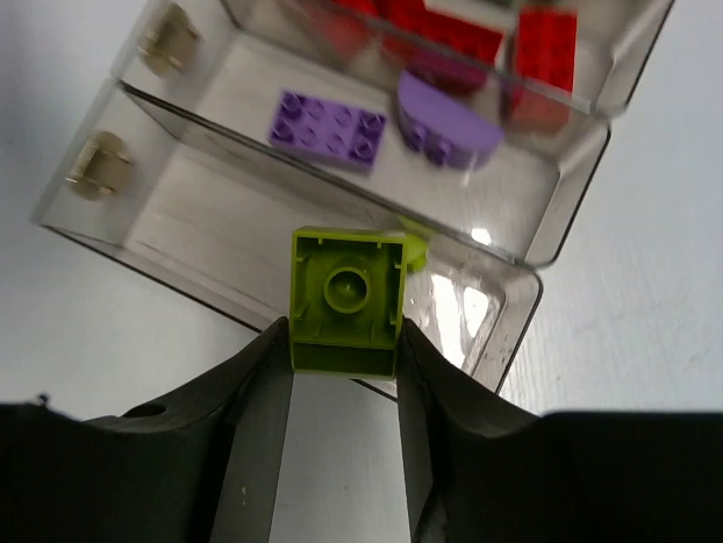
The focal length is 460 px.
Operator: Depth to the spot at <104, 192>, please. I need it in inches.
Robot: 9.7 inches
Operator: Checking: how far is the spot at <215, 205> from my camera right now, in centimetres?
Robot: 27.8 centimetres
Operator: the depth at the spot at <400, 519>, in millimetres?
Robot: 246 millimetres
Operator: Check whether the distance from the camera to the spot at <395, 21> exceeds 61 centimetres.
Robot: no
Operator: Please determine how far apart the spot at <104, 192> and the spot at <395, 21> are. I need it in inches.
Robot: 7.4 inches
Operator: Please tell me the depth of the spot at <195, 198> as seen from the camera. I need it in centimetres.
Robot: 27.9 centimetres
